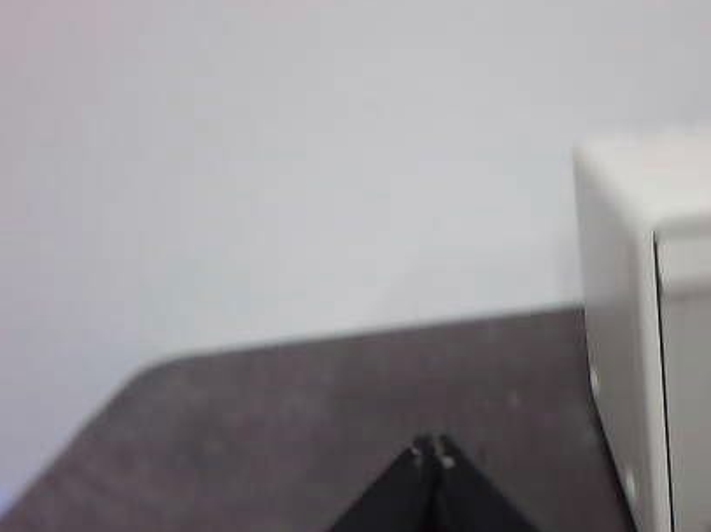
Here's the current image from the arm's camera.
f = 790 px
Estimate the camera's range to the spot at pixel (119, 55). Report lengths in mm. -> approx. 770 mm
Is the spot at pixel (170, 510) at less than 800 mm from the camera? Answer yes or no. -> yes
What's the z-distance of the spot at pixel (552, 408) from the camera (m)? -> approx. 0.594 m
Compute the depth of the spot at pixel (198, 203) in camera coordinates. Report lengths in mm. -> approx. 801 mm
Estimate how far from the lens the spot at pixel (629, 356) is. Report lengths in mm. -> approx. 346 mm
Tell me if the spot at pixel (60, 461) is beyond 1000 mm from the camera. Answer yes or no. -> no
